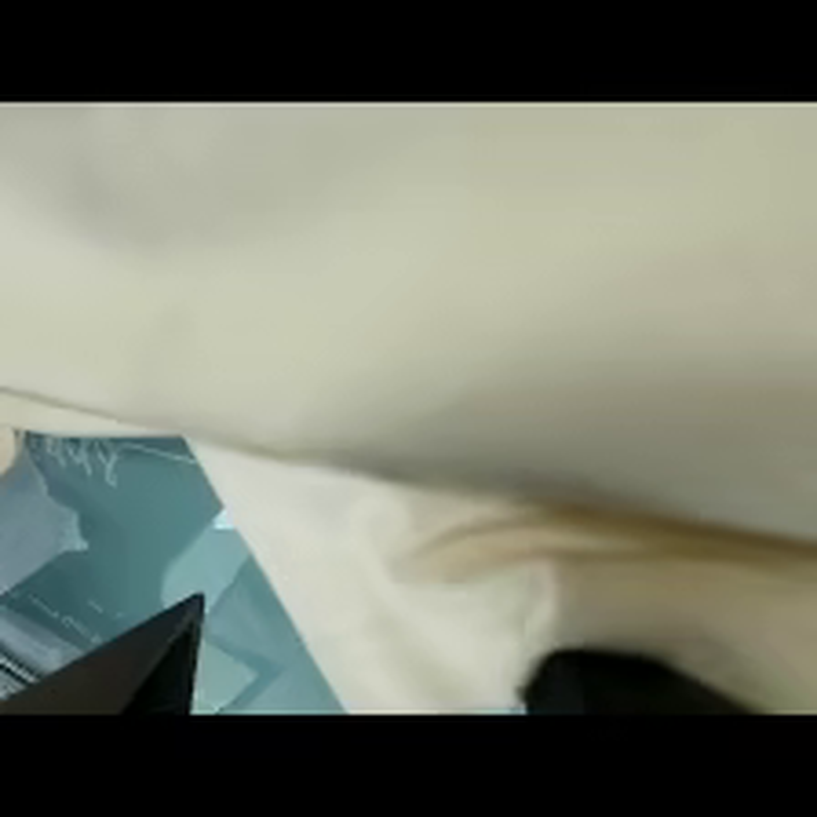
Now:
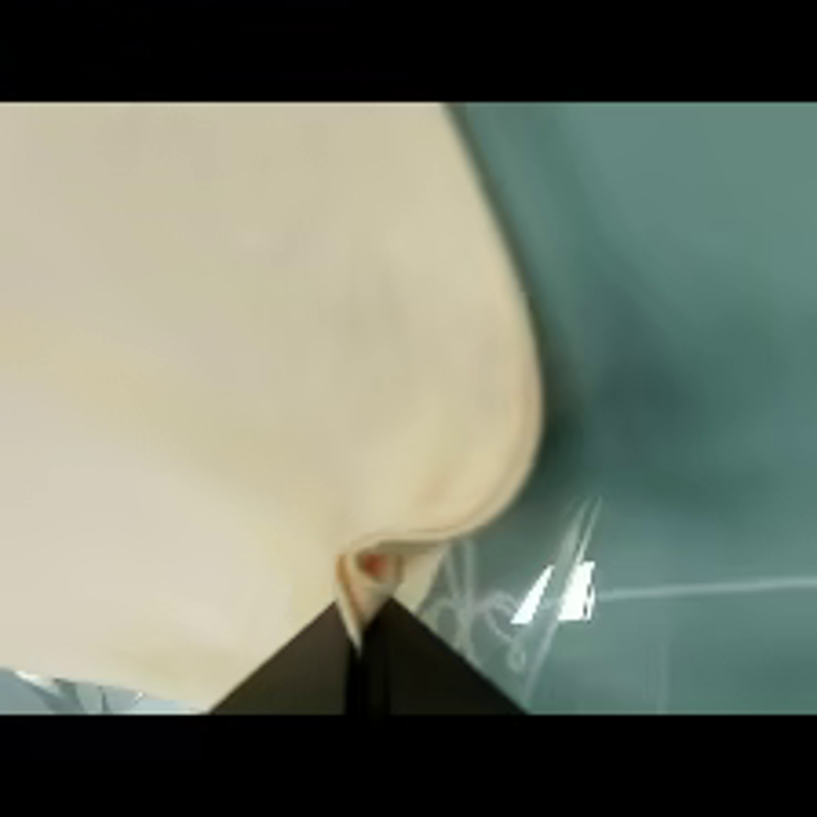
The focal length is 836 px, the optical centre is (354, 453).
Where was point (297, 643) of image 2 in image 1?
on the gripper
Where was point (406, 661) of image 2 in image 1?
on the gripper
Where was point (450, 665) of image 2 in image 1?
on the gripper
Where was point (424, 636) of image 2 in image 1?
on the gripper
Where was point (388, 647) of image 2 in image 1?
on the gripper
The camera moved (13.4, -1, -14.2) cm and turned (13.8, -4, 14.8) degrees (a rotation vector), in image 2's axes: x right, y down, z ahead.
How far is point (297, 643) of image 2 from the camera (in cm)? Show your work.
Same point in image 1: it moves with the camera, so can't triangulate
Depth by eye ≈ 16.1 cm
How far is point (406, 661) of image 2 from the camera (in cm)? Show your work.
Same point in image 1: it moves with the camera, so can't triangulate
Depth by eye ≈ 15.4 cm
